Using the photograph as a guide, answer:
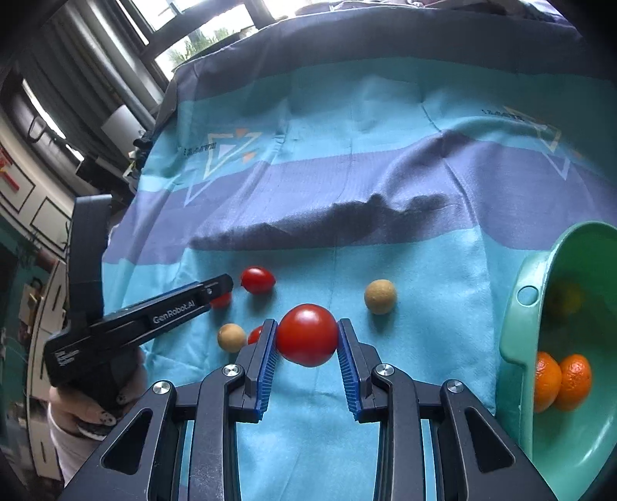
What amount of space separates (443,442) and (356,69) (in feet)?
1.64

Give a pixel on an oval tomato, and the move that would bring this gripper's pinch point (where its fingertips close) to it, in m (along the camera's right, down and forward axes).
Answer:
(257, 280), offset (-0.046, -0.022, 0.082)

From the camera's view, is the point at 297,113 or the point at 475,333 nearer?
the point at 475,333

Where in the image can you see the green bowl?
(518, 308)

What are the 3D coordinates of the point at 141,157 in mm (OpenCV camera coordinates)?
(-465, -300, 499)

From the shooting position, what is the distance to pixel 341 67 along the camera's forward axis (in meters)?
0.33

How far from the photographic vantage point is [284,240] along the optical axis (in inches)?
8.78

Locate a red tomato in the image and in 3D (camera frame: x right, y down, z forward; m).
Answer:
[307, 335], at (0.000, 0.032, 0.104)

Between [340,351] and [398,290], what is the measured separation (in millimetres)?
97

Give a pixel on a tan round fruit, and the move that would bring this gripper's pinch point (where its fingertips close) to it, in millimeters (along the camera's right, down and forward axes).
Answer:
(231, 337), offset (-66, 26, 61)

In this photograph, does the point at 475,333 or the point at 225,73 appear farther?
the point at 225,73

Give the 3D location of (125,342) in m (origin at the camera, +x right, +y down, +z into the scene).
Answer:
(-0.097, 0.041, 0.094)

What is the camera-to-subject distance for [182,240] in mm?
314

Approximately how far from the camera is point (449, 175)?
195 millimetres

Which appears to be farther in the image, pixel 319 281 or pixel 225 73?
pixel 225 73

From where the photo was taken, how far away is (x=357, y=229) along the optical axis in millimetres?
202

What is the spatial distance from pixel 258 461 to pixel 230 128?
54.0 cm

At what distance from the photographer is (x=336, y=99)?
33.9 centimetres

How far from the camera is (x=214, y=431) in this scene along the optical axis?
0.162ft

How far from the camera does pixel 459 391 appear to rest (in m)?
0.06

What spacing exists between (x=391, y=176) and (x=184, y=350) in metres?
0.26
